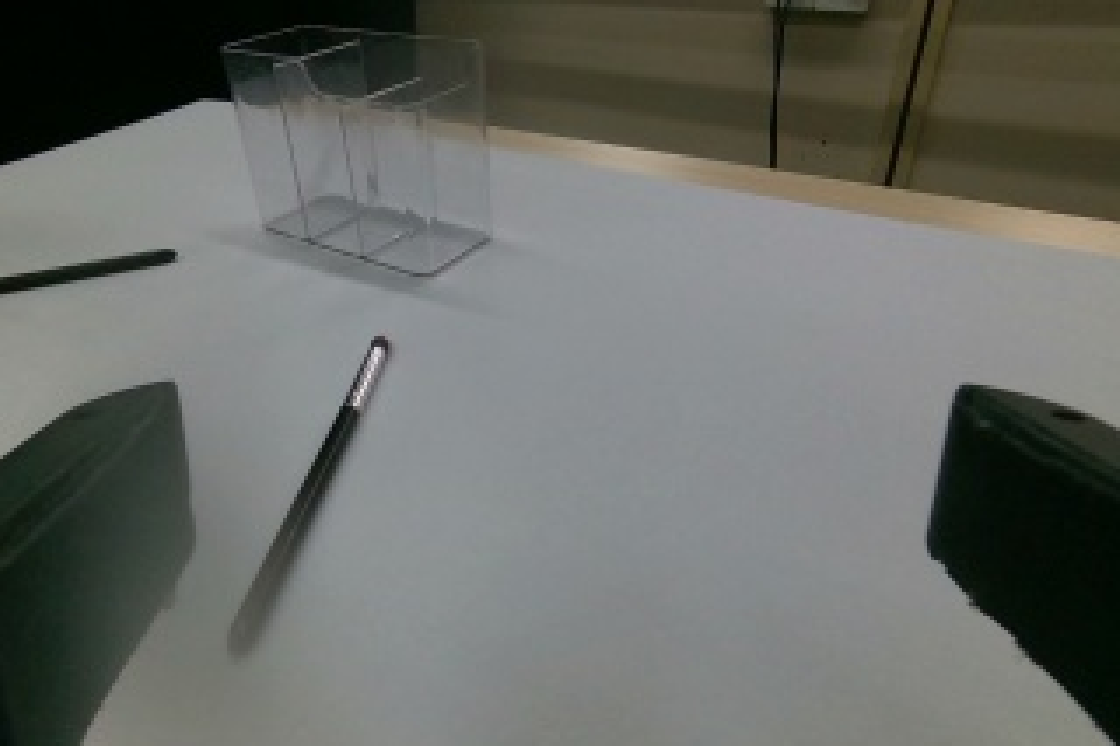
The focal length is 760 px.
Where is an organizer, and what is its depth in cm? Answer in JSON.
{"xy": [358, 103], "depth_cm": 34.1}
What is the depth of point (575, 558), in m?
0.222
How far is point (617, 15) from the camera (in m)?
1.499
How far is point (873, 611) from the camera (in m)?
0.201
